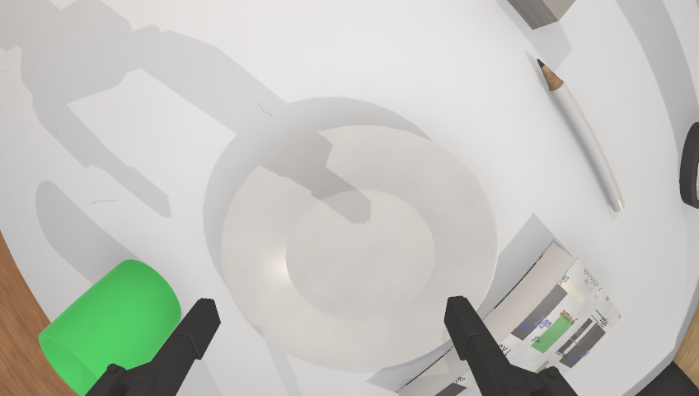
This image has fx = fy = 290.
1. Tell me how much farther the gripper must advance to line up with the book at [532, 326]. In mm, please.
21 mm.
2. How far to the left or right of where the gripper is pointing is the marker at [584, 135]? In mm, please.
154 mm right.
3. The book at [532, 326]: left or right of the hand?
Right.
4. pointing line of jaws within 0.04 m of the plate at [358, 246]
Yep.
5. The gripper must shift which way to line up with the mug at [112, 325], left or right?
Left.
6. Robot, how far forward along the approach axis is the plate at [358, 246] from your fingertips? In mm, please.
46 mm.
